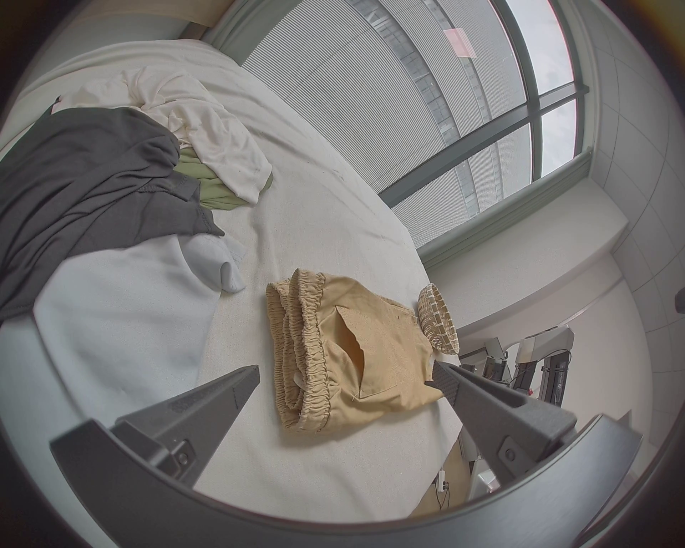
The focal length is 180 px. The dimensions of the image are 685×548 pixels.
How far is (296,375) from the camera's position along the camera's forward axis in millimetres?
162

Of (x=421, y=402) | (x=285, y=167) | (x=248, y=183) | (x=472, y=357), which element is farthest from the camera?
(x=472, y=357)

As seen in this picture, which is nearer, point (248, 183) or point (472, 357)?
point (248, 183)

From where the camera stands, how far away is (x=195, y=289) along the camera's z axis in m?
0.13

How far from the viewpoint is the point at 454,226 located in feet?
5.68

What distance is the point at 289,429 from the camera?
140 millimetres

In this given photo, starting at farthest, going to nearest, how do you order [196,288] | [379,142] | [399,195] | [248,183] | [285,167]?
[399,195]
[379,142]
[285,167]
[248,183]
[196,288]

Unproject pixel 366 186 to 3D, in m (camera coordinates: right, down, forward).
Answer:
(0.150, -0.545, 1.072)

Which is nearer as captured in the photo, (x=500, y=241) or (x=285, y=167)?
(x=285, y=167)

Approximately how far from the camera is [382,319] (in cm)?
36.4

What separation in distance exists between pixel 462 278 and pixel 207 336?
7.243ft

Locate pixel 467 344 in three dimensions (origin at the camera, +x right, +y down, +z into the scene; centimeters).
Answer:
(166.2, 92.7, 208.0)

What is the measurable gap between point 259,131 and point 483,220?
1950 millimetres

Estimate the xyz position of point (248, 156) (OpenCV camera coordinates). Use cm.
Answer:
(-14.6, -18.5, 24.2)

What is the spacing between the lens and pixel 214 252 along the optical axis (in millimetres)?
143

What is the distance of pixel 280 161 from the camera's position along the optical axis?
0.36 metres

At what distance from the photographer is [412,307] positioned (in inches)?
23.87

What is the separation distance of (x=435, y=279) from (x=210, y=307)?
220.9 cm

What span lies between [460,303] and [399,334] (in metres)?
1.79

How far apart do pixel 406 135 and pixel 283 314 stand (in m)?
1.44

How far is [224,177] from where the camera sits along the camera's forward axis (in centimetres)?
19.9

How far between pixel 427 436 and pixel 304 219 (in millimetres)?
541

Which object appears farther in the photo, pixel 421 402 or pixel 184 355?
pixel 421 402
